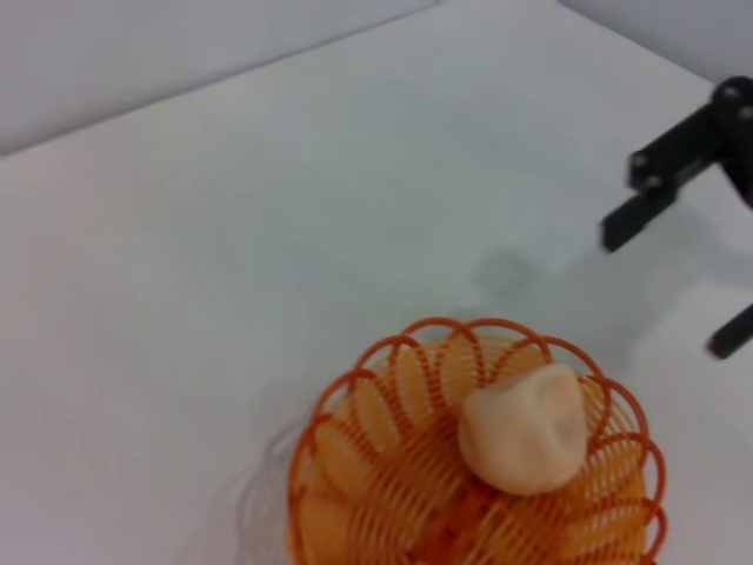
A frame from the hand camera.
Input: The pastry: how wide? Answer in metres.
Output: about 0.054 m
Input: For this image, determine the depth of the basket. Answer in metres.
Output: about 0.292 m
